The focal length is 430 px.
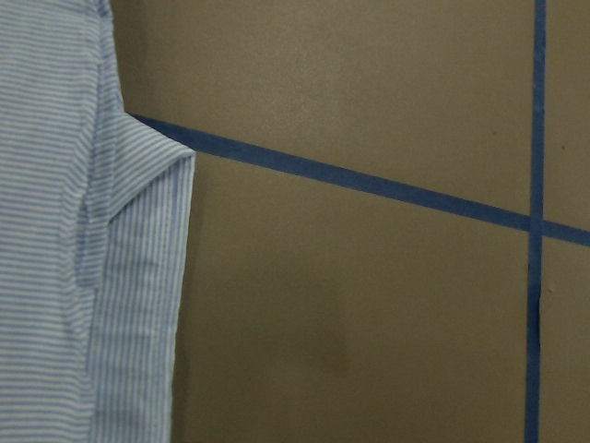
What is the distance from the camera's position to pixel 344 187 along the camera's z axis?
8.65 inches

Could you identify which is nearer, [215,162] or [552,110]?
[215,162]

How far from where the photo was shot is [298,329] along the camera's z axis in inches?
7.85

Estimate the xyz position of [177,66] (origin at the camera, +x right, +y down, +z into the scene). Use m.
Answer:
(-0.056, -0.072, 0.201)

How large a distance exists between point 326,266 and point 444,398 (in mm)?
92

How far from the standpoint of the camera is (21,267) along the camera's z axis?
0.521ft

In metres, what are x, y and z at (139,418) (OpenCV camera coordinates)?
(-0.062, 0.078, 0.168)

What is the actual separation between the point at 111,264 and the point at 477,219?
0.636 ft

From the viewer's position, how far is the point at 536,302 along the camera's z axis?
24.8 centimetres

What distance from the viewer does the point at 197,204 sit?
0.636ft

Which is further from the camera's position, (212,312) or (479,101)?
(479,101)

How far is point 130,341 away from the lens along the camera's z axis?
0.566 feet

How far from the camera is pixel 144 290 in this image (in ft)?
0.584

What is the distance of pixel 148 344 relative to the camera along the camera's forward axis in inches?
6.87

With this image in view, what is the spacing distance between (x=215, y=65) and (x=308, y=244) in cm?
9.8

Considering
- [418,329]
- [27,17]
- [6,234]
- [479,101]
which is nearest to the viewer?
[6,234]

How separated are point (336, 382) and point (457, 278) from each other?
0.292 ft

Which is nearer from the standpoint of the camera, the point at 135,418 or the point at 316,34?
the point at 135,418

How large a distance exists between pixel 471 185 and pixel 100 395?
21.5cm

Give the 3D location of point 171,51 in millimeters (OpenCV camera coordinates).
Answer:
(-59, -80, 201)

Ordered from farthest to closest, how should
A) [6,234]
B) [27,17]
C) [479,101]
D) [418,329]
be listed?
[479,101], [418,329], [27,17], [6,234]

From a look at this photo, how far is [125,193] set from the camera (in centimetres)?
17.7

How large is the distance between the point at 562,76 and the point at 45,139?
314 millimetres
